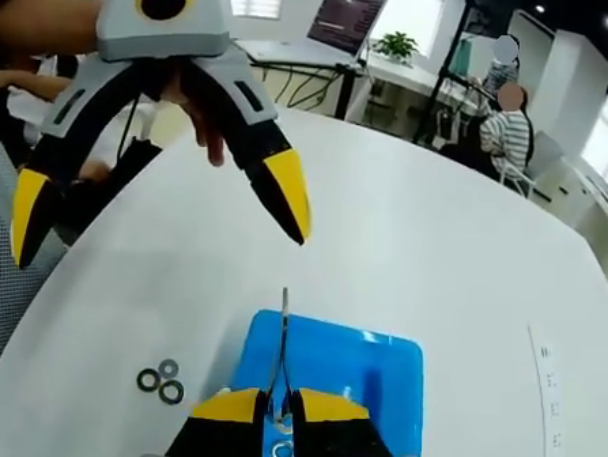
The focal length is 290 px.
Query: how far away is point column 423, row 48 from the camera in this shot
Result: 307.3cm.
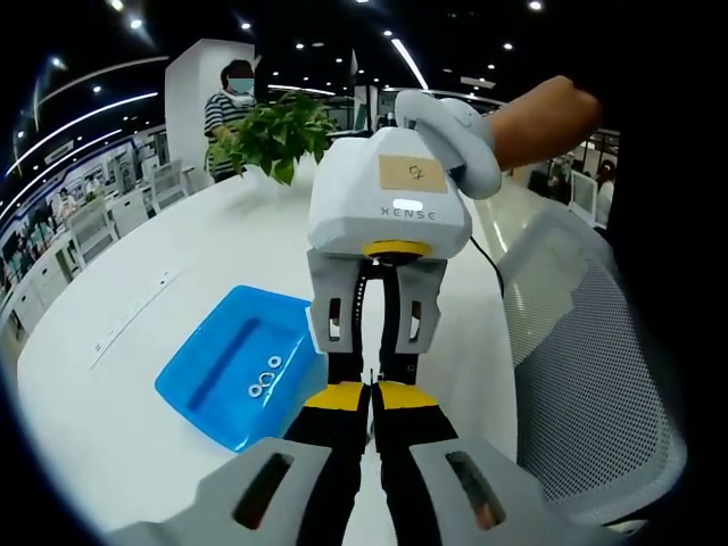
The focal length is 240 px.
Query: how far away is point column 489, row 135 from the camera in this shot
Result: 8.0cm.
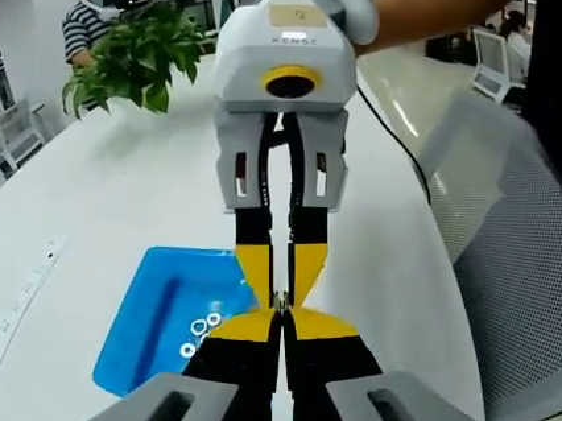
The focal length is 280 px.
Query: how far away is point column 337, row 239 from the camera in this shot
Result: 34.1cm.
